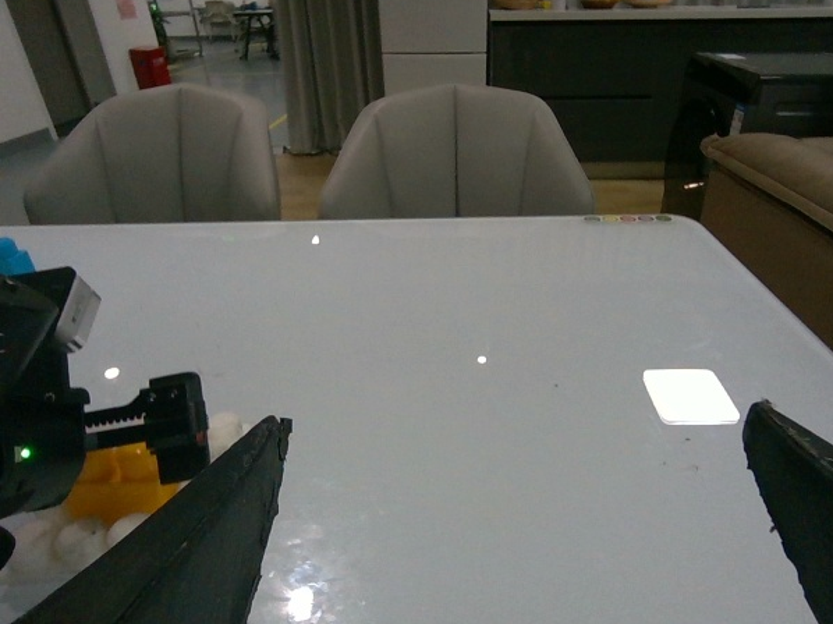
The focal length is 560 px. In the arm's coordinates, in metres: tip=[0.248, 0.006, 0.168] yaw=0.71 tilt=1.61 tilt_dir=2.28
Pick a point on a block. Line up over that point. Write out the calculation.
Block: pixel (119, 481)
Spot straight below the gripper: below the picture
Gap right in the picture ≈ -0.223 m
Gap up in the picture ≈ 0.177 m
Picture right, in the arm's axes = (cos(yaw), sin(yaw)) = (cos(0.71), sin(0.71)) = (0.758, 0.652)
Picture up, in the arm's axes = (-sin(yaw), cos(yaw)) = (-0.652, 0.758)
Move = gap right × picture right + gap up × picture up = -0.223 × (0.758, 0.652) + 0.177 × (-0.652, 0.758) = (-0.284, -0.011) m
New position = tip + move = (0.248, 0.006) + (-0.284, -0.011) = (-0.036, -0.005) m
Length of the move = √((-0.284)² + (-0.011)²) = 0.284 m
Already lined up (within 0.02 m)? 0.284 ≥ 0.02, so no
